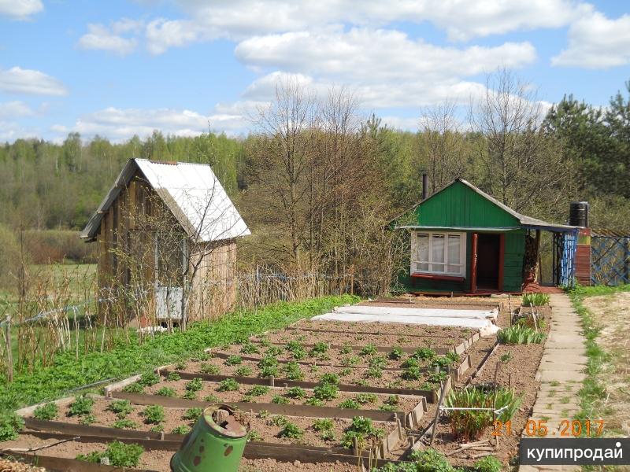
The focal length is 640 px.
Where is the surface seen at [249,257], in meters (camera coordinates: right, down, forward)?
(-2.34, 0.77, 22.89)

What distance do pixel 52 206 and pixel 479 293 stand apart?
3862 cm

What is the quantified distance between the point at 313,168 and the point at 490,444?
18.4 m

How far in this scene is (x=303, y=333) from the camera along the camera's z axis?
12.8 metres

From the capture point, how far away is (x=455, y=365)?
973cm

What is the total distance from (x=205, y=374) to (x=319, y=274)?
10317mm

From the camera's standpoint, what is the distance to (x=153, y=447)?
646 cm

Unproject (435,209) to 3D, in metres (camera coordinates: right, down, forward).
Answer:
(4.06, -0.89, 21.56)

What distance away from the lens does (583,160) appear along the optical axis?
3362 cm

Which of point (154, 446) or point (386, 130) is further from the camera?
point (386, 130)

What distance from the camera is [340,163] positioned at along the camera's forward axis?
25062mm

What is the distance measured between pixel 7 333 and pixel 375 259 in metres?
12.7

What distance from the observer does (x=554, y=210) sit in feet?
101

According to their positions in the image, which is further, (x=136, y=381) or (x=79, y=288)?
(x=79, y=288)

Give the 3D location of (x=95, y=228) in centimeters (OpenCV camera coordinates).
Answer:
(-610, -21, 1788)

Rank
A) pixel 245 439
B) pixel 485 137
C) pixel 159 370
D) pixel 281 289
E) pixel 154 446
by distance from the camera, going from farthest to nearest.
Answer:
pixel 485 137, pixel 281 289, pixel 159 370, pixel 154 446, pixel 245 439

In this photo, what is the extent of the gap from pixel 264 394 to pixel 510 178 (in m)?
25.6

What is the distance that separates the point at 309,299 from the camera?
59.2 ft

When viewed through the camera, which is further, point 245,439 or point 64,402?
point 64,402

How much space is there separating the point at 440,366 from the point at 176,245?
27.1ft

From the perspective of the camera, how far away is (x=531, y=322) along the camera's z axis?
535 inches

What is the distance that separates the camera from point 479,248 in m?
23.9

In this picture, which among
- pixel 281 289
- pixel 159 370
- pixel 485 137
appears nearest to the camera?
pixel 159 370
